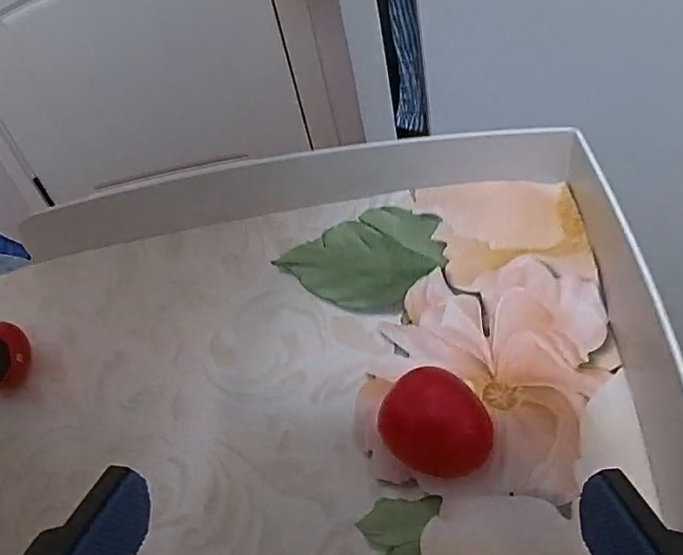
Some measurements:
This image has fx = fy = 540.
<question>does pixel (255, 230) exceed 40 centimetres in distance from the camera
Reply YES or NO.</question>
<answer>NO.</answer>
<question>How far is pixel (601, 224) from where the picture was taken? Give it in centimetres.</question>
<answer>It's roughly 17.4 centimetres from the lens.</answer>
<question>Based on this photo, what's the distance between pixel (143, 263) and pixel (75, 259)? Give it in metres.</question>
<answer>The distance is about 0.045 metres.</answer>
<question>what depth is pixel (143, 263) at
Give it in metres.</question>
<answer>Maybe 0.237 metres.</answer>
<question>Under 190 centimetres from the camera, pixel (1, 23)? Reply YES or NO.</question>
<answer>YES.</answer>
